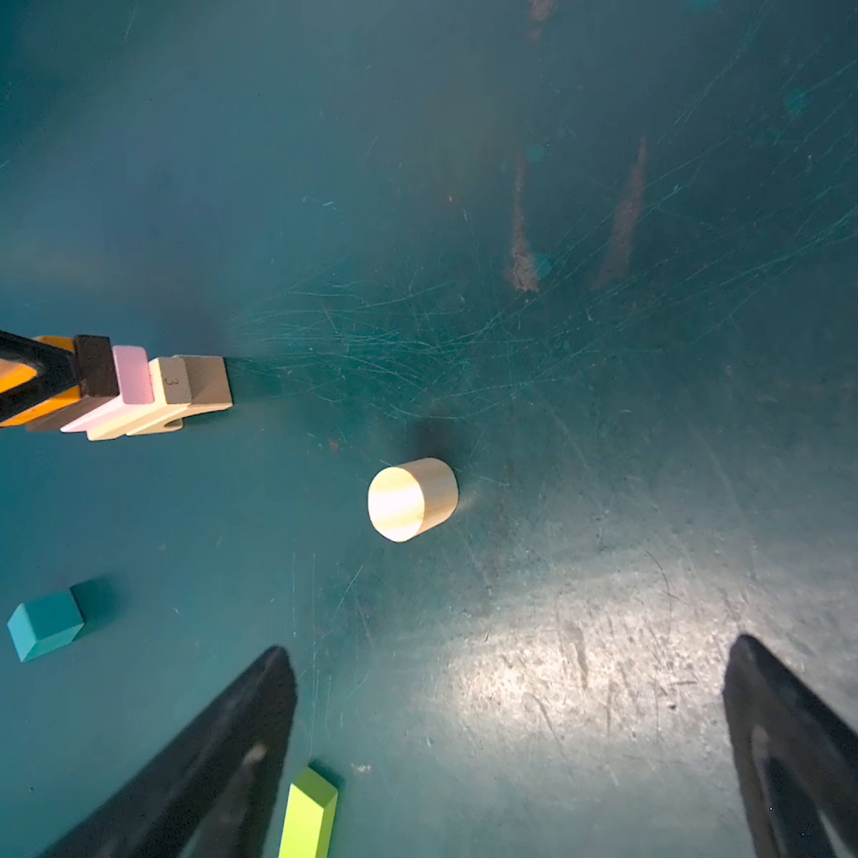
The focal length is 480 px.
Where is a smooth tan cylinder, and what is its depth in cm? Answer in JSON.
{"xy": [414, 492], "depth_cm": 20.6}
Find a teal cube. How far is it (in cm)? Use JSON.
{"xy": [46, 620], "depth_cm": 34.9}
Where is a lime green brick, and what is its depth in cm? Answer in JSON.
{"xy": [309, 820], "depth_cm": 26.1}
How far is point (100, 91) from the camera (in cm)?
33.8
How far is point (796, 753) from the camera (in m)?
0.073
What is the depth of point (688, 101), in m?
0.186
